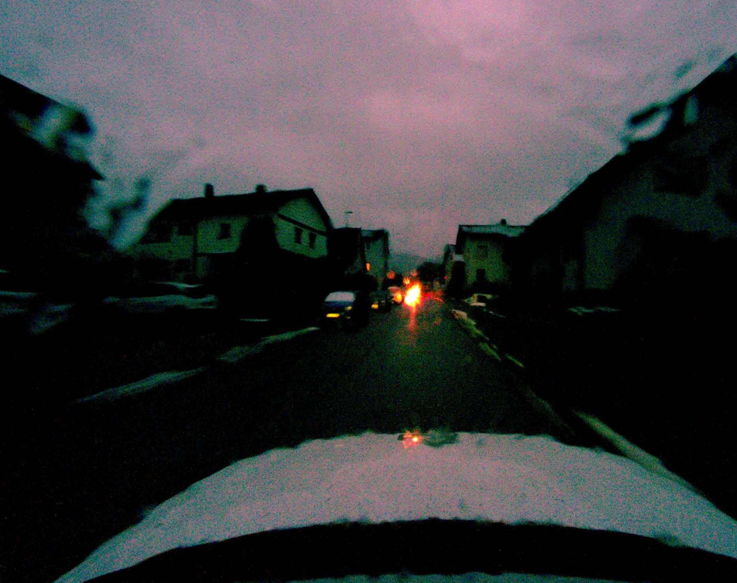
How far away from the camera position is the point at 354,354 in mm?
9294

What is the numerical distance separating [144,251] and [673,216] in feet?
112

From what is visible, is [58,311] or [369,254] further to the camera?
[369,254]

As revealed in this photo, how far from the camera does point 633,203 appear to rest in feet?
42.5

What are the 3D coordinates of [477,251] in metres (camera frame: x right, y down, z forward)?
(13.01, -4.72, 44.13)

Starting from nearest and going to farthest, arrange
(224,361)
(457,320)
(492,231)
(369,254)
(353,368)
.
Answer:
(353,368)
(224,361)
(457,320)
(492,231)
(369,254)

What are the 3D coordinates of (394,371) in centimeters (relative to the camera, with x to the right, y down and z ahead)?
(49, 148, 722)

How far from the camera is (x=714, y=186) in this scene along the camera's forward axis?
41.0 feet

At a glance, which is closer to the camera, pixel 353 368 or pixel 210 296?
pixel 353 368

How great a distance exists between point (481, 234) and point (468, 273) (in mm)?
4918

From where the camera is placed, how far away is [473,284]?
37.6 m

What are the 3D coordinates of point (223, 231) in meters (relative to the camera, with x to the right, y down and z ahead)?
(-10.33, -4.26, 29.40)

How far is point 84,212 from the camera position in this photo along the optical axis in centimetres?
1750

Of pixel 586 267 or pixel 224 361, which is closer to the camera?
pixel 224 361

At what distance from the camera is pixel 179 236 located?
31.0 m

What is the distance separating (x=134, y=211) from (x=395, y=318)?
23.7 meters

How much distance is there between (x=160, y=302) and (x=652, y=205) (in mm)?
17876

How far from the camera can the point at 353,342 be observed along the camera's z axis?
11.2 metres

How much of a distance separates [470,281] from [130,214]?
32632 millimetres

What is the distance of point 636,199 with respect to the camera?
12.9 meters

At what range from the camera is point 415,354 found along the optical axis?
29.4 ft

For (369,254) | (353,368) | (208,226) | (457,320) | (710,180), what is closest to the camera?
(353,368)

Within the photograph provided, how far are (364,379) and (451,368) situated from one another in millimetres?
1696
